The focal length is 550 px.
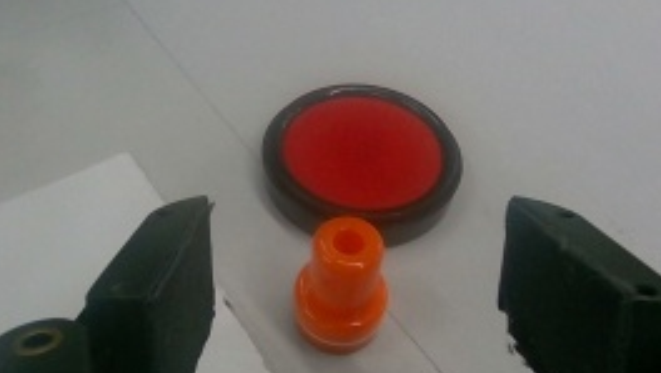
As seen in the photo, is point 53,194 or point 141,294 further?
point 53,194

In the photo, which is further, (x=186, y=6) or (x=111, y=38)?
(x=186, y=6)

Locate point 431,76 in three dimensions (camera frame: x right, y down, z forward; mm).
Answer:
(44, -48, 241)

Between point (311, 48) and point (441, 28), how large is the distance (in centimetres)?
6.5

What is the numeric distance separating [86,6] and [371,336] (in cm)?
21.2

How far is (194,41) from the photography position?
0.25 meters

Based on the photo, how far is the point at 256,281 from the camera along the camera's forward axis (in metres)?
0.17

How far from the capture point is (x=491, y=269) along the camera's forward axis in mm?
176

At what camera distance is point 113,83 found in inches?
8.81

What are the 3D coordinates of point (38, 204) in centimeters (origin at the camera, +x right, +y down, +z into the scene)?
(-9.8, 0.6, 17.9)

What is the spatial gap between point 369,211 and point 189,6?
0.512ft

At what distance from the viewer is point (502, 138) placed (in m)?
0.22

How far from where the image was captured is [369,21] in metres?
0.27

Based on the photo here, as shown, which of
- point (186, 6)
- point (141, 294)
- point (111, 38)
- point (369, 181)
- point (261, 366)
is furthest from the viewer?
point (186, 6)

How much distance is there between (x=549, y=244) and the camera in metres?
0.09

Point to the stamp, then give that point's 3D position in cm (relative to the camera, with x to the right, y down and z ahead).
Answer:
(344,284), at (0.3, 2.4, 13.5)

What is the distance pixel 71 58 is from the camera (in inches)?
9.19

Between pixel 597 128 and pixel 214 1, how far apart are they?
18.5 centimetres
